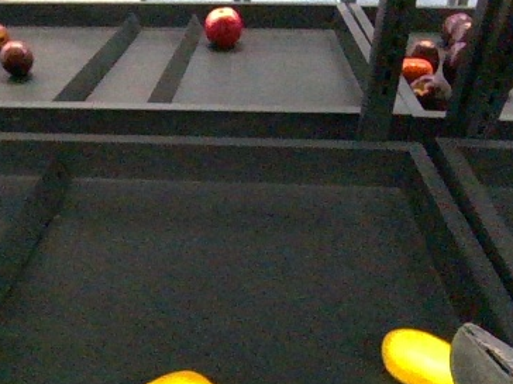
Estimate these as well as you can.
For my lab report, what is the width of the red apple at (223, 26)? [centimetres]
about 10.1cm
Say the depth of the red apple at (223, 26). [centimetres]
about 146.7cm
